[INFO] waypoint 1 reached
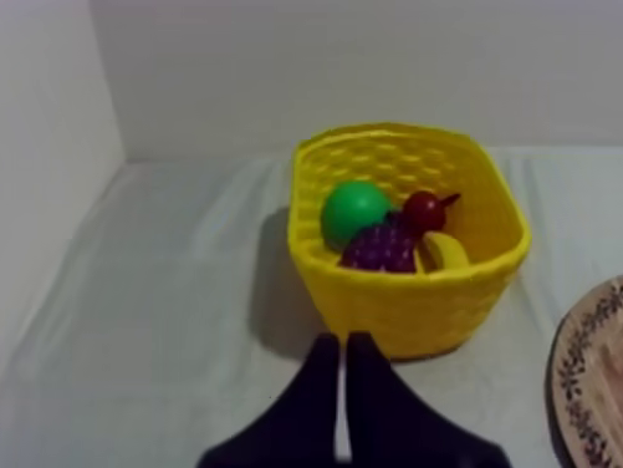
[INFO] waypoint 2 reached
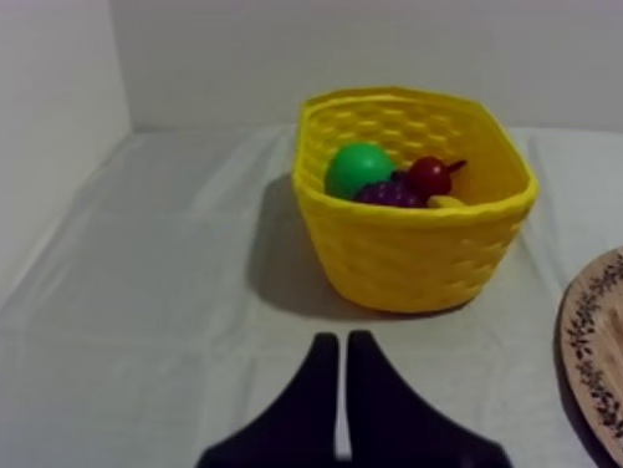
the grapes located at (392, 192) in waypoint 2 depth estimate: 0.420 m
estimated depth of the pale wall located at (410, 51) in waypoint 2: 0.629 m
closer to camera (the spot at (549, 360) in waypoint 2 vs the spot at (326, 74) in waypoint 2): the spot at (549, 360) in waypoint 2
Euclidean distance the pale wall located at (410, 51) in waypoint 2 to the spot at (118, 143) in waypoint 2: 0.461 m
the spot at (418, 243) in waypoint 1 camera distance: 0.496 m
